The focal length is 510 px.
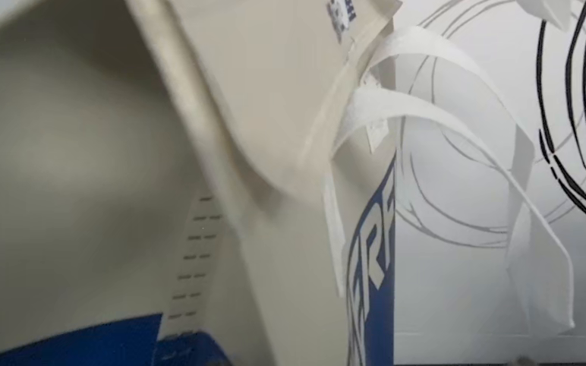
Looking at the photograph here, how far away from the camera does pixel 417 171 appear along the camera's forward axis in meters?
0.363

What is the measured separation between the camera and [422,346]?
0.418m

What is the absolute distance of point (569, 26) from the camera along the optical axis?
0.326 m

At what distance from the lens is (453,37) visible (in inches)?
12.72

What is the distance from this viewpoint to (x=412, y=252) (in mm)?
388

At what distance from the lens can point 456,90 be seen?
0.341 meters

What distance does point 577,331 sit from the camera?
1.425ft

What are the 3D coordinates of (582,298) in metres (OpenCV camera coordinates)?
(0.248, 0.091, 0.425)

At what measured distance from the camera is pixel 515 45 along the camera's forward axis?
329mm

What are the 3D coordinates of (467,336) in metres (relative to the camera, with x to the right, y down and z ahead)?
(0.142, 0.113, 0.419)

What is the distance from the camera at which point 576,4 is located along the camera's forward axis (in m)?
0.319
